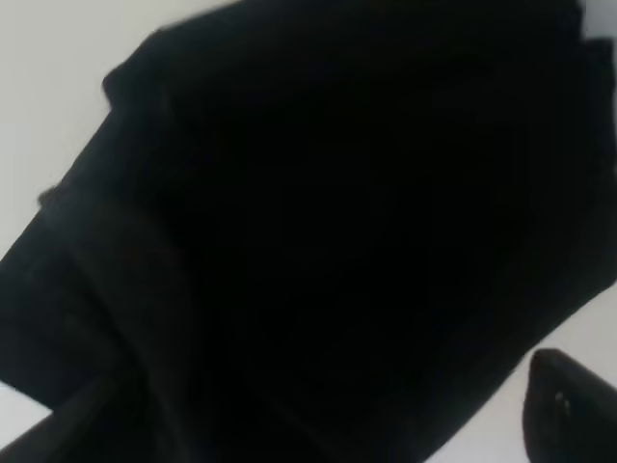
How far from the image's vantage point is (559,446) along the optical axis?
108 millimetres

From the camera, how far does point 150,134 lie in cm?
21.0

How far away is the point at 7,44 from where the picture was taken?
0.21 metres

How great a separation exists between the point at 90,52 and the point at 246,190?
0.07m

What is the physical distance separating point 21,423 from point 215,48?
0.15m

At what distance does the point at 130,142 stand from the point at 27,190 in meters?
0.04

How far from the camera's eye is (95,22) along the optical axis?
8.31 inches

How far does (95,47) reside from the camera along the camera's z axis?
212 millimetres

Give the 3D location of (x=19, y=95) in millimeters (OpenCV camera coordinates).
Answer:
(-104, -49, 210)

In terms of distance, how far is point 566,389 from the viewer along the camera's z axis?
10.4cm

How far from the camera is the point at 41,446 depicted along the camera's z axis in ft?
0.28

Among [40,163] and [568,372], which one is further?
[40,163]

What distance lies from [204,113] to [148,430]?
0.414 ft

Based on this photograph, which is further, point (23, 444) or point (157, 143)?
point (157, 143)

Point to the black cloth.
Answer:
(318, 222)

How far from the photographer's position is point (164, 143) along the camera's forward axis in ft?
0.69

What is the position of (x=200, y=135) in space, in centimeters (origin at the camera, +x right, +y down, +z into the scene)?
(-4.2, -3.7, 21.5)
